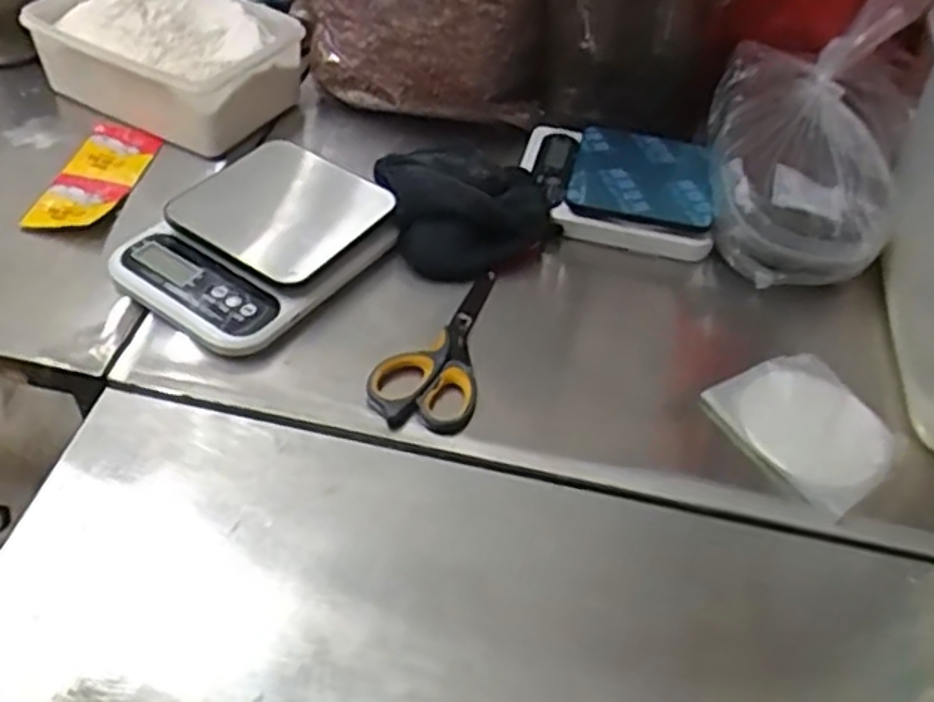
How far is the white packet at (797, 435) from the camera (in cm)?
60.8
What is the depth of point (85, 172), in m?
0.725
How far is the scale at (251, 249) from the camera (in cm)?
67.7
